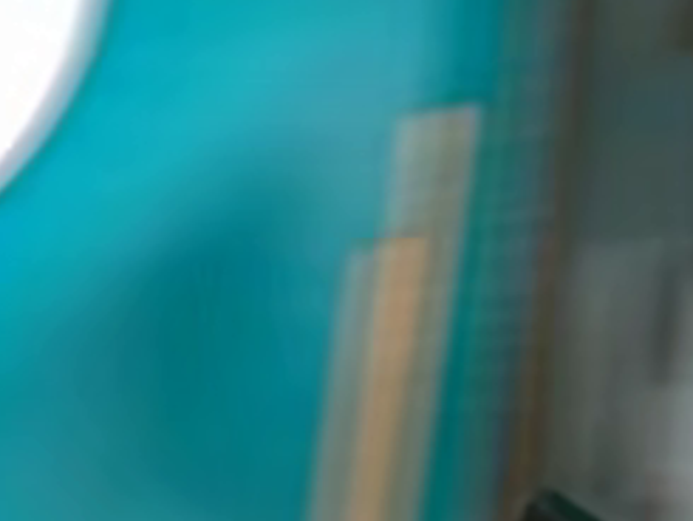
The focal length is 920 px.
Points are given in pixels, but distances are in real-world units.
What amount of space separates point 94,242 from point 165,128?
0.036m

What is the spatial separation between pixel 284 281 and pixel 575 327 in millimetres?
73

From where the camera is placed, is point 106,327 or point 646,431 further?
point 106,327

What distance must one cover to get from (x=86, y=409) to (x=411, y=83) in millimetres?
123

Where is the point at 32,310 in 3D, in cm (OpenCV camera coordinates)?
(-8.6, 1.4, 24.3)

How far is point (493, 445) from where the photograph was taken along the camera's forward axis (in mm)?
242

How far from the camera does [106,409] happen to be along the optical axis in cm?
24.5

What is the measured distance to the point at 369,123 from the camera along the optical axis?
24.7cm

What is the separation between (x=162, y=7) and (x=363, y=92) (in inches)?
2.34

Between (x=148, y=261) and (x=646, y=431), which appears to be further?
(x=148, y=261)

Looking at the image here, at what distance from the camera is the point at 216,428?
24.7 centimetres

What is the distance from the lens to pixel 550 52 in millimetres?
240

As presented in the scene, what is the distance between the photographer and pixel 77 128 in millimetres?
243

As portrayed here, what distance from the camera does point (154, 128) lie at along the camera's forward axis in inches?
9.61

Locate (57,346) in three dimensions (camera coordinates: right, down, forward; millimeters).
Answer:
(-79, 24, 244)

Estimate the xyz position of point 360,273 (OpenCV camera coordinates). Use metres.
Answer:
(0.003, 0.003, 0.247)

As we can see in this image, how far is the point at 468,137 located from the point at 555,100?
0.023 metres

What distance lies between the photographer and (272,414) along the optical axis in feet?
0.812

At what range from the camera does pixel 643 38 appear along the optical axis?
0.208 meters

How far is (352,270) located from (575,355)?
0.059 metres
